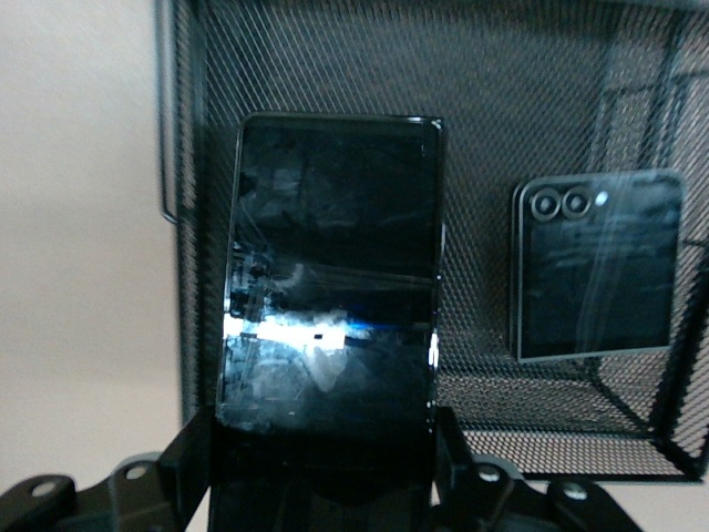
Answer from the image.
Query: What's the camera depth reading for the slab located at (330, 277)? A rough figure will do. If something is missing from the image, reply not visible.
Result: 140 millimeters
